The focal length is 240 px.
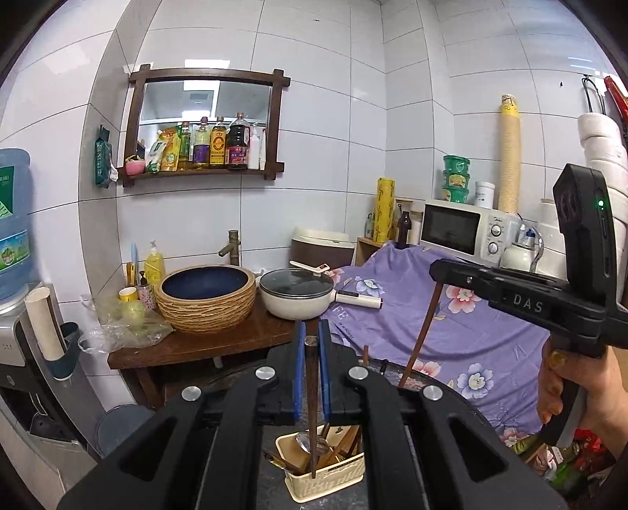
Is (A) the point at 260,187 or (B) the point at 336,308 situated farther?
(A) the point at 260,187

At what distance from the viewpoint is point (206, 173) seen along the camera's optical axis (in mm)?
877

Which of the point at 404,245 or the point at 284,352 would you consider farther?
the point at 404,245

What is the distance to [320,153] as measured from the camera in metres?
1.19

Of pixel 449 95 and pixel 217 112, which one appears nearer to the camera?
pixel 217 112

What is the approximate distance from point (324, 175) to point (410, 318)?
2.753ft

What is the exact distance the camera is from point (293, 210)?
1.21 meters

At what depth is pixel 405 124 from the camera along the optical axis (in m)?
1.20

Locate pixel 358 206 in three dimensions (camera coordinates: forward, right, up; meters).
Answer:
(1.396, 0.272, 0.351)

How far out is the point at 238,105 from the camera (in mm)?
914

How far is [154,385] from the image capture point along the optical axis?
628mm

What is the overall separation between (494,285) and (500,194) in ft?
3.88

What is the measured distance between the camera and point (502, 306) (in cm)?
10.5

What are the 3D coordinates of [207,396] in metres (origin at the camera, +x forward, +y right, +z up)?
(0.066, -0.035, -0.044)

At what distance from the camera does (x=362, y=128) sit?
4.120 ft

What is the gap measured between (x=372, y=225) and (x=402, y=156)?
47.1cm

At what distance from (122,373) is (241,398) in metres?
0.92
